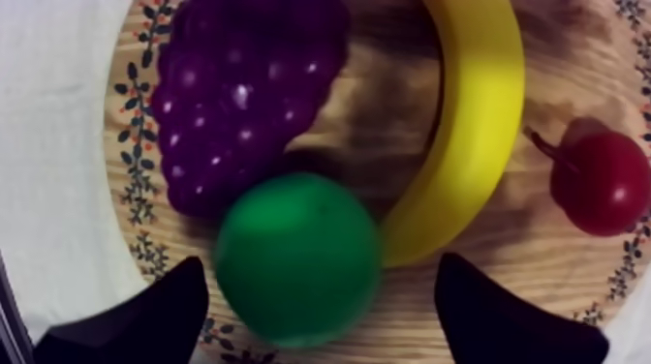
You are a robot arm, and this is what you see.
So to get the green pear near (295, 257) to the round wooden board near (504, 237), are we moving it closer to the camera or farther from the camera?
farther

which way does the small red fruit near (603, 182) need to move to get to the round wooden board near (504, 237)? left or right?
left

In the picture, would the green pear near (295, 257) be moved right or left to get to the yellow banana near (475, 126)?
right

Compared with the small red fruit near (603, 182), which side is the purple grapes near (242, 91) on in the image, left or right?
left

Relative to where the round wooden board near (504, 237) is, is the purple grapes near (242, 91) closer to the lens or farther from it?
closer

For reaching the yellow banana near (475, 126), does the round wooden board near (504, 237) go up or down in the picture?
up

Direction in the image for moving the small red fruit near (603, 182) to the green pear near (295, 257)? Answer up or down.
down

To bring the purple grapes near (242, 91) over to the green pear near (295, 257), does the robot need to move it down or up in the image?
down

